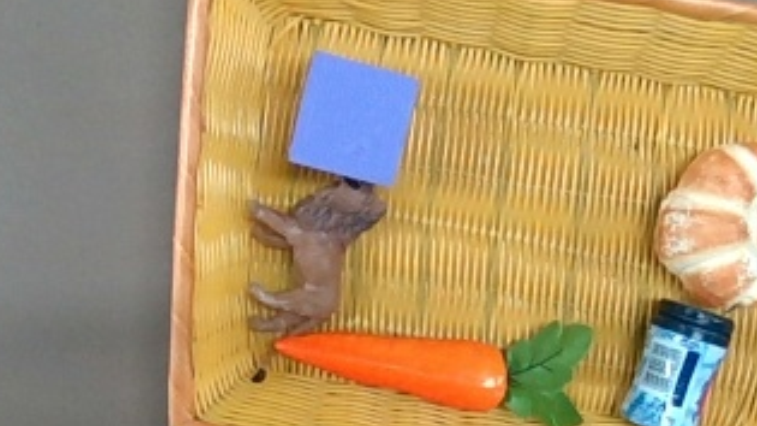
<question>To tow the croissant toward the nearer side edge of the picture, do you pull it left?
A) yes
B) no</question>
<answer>B)</answer>
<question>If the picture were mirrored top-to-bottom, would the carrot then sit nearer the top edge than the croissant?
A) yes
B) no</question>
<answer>A)</answer>
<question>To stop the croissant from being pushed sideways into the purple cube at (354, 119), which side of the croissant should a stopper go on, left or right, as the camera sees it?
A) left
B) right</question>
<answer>A)</answer>
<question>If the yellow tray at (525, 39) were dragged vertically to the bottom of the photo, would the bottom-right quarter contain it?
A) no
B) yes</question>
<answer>B)</answer>
